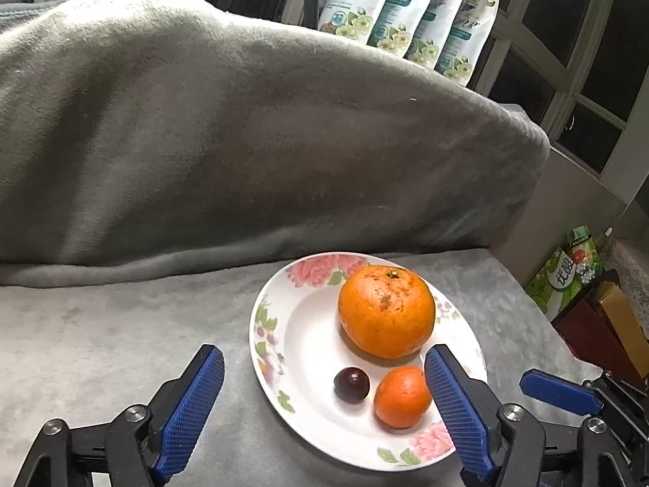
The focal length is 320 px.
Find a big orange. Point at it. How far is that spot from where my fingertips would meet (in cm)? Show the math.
Where the fingertips would meet: pixel (324, 346), depth ≈ 13.1 cm
Big orange: pixel (386, 304), depth ≈ 20.0 cm
Forward = object depth - fingertip depth = 20.0 - 13.1 = 6.9 cm
Right of the fingertips ≈ 4.0 cm
Down from the fingertips ≈ -0.9 cm
Total distance = √(forward² + right² + down²) = √(6.9² + 4.0² + (-0.9)²) = 8.0 cm
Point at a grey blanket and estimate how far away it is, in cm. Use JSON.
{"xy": [100, 136], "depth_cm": 15.3}
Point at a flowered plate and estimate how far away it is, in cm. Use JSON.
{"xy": [300, 346], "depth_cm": 21.3}
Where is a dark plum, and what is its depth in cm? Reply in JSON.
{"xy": [352, 385], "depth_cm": 18.7}
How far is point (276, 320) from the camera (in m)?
0.21
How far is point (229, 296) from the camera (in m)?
0.24
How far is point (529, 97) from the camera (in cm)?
125.1
